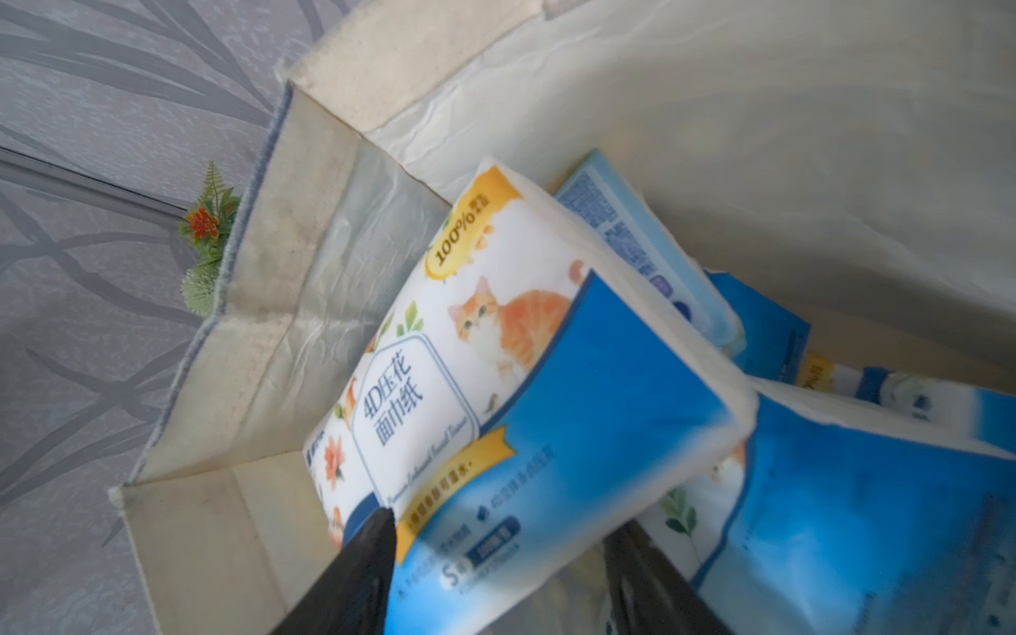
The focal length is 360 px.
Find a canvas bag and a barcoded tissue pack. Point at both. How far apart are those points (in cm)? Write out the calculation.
Canvas bag: pixel (806, 130), depth ≈ 14.1 cm
Barcoded tissue pack: pixel (537, 395), depth ≈ 8.2 cm
Gap in the image plane ≈ 14.2 cm
Depth gap = 14.1 − 8.2 = 5.9 cm
Total distance = √(gap in the image plane² + depth gap²) = √(14.2² + 5.9²) = 15.4 cm
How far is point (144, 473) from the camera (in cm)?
12.3
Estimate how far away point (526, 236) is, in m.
0.088
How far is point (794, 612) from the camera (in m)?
0.106
